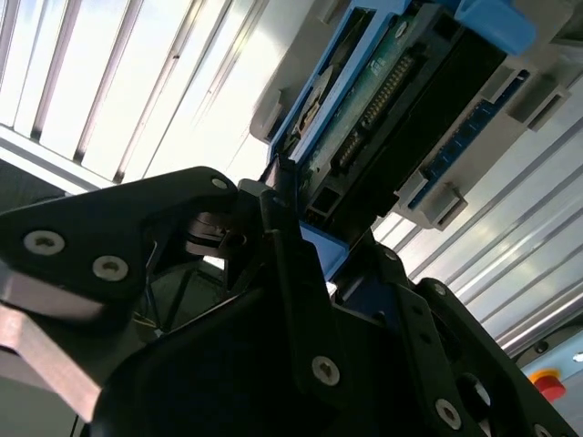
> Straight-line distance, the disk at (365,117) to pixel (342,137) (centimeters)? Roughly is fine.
1cm
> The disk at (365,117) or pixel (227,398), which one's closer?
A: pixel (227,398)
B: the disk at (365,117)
A
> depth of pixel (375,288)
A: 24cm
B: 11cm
B
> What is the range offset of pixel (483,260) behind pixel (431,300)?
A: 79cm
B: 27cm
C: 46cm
B
